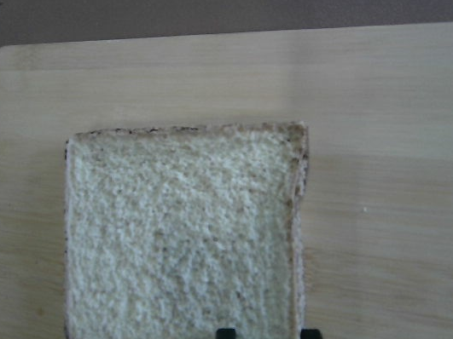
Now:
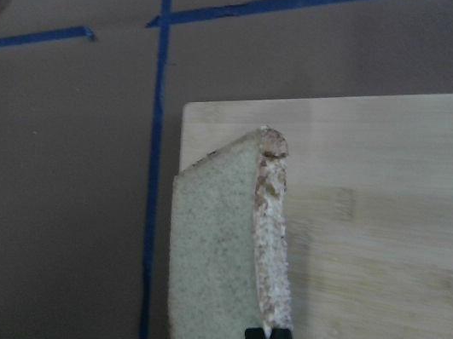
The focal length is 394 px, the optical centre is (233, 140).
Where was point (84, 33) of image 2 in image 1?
out of view
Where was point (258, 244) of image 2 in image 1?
moved
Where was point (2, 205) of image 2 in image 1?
out of view
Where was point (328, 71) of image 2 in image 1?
[166, 9]
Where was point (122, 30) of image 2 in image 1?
out of view
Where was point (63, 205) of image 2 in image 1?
out of view
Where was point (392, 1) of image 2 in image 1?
out of view
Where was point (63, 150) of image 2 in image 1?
out of view
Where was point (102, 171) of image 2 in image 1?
out of view
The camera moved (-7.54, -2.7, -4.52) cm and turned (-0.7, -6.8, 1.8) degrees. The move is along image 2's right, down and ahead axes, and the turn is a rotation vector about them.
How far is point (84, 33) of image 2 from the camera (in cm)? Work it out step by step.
In image 1: out of view, so can't triangulate
Estimated depth ≈ 36.3 cm
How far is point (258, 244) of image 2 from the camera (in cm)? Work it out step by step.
In image 1: it moved, so can't triangulate
Estimated depth ≈ 16.1 cm
